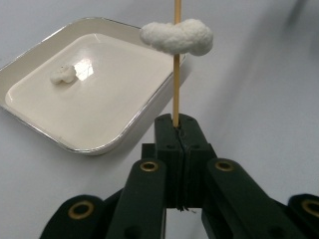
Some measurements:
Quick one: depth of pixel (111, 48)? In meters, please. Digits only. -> 0.243
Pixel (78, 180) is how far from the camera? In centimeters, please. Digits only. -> 15.0
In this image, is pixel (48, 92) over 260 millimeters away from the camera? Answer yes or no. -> no
